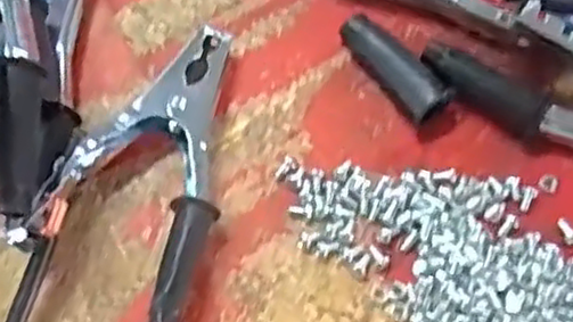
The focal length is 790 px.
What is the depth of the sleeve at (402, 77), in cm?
37.4
